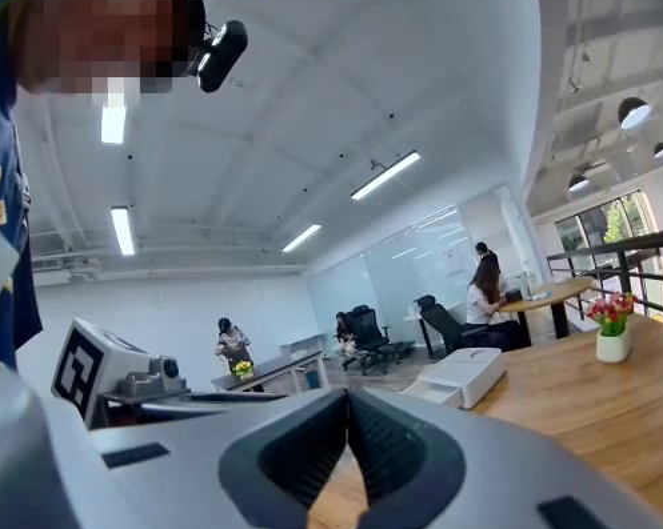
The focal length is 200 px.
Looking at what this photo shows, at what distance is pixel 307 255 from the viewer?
5.554 meters

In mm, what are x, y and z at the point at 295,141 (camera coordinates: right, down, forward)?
(-572, -1906, 2901)

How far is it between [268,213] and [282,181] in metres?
1.056

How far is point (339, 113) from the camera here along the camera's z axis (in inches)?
101.22

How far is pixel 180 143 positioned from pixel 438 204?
4191mm

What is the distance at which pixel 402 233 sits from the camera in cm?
384.6

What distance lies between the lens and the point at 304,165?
3432mm

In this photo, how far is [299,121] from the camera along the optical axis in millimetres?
2583

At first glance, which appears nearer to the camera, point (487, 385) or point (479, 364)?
point (487, 385)

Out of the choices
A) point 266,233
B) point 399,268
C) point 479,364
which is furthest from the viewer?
point 266,233

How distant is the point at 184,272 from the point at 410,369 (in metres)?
4.529

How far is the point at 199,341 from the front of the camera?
3549mm

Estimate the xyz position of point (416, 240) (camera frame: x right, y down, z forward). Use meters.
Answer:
(1.623, -0.482, 3.640)

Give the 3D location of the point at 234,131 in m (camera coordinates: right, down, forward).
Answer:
(-1.354, -1.860, 2.434)

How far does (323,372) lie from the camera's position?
2.254 meters

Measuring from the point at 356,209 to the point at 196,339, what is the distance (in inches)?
172.23

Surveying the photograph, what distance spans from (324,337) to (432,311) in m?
3.685

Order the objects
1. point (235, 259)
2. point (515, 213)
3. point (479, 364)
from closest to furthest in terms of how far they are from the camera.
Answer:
point (479, 364) → point (515, 213) → point (235, 259)

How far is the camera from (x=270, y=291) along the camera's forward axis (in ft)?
16.437

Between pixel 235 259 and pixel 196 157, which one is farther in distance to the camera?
pixel 235 259

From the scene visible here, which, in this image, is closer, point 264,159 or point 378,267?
point 264,159

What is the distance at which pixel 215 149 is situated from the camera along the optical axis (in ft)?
8.537

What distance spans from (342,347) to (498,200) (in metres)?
4.005
